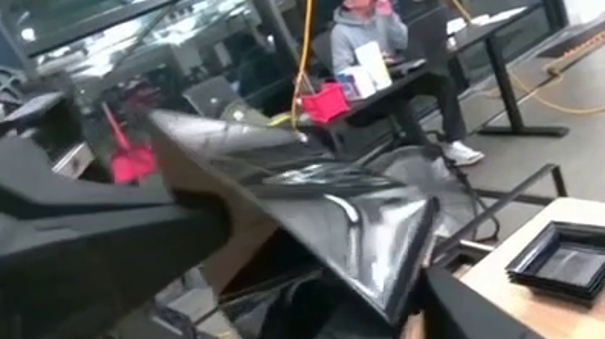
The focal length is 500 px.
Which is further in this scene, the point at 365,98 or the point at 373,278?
the point at 365,98

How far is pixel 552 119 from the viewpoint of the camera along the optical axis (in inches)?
120.41

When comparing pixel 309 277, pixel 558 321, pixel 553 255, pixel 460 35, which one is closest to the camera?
pixel 309 277

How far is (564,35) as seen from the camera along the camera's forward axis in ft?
14.67

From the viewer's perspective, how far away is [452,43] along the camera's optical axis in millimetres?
2654

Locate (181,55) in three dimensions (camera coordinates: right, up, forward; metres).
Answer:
(-0.874, 0.832, 3.844)

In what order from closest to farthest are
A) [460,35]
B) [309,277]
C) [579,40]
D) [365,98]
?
[309,277], [365,98], [460,35], [579,40]

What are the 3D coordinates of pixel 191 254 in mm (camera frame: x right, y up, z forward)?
(-32, -25, 149)

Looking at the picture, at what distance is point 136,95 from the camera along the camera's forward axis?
376.4 cm

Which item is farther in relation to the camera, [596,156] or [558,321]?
[596,156]

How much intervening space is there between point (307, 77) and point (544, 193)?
134.5 centimetres

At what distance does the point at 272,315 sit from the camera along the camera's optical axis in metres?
0.14

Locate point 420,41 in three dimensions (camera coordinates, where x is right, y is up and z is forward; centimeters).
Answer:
(62.9, 67.2, 259.1)

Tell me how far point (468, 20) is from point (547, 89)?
1154mm

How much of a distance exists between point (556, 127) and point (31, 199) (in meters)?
3.18

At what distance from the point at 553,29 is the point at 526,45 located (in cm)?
35.2

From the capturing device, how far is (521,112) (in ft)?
11.20

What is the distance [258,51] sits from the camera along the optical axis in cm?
396.9

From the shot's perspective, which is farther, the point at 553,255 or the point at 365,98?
the point at 365,98

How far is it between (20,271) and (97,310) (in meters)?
0.02

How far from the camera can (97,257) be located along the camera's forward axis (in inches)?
5.67

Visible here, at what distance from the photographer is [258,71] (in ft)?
13.01

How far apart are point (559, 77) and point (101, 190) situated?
418.2 centimetres
